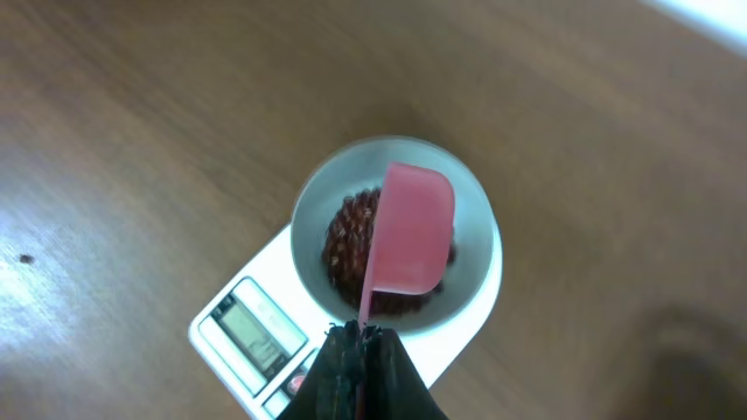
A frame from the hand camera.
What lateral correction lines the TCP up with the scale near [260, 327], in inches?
3.1 in to the left, roughly.

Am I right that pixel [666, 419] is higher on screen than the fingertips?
No.

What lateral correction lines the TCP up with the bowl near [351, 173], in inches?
0.5 in to the left, roughly.

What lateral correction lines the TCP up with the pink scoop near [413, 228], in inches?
0.5 in to the right, roughly.

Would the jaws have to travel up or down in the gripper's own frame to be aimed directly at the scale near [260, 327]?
It's down.

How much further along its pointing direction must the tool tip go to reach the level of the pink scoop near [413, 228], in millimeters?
Looks like 29 mm.

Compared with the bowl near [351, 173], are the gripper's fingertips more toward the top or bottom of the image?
The gripper's fingertips are closer to the bottom edge than the bowl near [351, 173].

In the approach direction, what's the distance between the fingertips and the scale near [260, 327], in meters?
0.140 m more.

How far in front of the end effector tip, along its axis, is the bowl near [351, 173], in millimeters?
Something like 170 mm.

